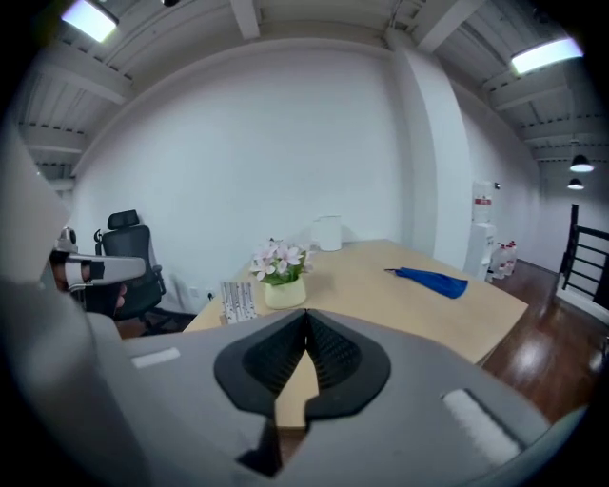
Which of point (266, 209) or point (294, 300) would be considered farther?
point (266, 209)

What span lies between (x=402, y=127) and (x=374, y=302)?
4.582ft

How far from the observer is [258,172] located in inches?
37.47

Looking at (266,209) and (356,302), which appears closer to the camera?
(356,302)

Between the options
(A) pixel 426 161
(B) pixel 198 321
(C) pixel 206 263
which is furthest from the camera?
(C) pixel 206 263

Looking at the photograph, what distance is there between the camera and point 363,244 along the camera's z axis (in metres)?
0.97

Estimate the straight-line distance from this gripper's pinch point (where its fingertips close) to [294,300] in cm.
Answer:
31.0

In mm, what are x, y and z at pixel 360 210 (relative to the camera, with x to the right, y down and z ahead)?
(407, -226, 1043)

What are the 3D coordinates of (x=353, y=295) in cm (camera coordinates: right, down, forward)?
(14.8, 17.6, 42.7)

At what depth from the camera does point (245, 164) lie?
0.93m

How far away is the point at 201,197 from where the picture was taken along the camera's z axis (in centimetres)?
96.5

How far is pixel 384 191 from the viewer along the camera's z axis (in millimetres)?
1016

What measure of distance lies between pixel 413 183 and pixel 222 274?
1810 millimetres

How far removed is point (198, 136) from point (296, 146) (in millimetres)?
833

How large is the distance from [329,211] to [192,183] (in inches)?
44.38

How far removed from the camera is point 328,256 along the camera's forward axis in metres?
0.81

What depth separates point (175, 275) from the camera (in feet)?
3.60

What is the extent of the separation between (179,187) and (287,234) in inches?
40.35

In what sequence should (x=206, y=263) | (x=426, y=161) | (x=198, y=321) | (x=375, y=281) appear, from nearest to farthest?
(x=198, y=321) < (x=375, y=281) < (x=426, y=161) < (x=206, y=263)

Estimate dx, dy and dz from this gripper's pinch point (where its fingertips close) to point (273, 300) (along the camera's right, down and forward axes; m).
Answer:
(-0.086, 0.115, 0.271)

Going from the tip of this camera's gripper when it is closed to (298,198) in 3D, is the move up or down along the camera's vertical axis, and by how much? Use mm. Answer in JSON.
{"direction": "up", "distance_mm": 356}

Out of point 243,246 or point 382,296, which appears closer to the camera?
point 382,296

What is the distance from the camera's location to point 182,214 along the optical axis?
3.227ft

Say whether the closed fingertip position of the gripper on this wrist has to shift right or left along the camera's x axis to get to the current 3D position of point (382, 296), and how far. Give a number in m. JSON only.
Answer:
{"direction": "right", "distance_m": 0.241}

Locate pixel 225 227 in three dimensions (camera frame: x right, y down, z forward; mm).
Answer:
(-639, -97, 1028)

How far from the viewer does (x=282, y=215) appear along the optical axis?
1.03m

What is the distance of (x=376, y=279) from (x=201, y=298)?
150.7cm
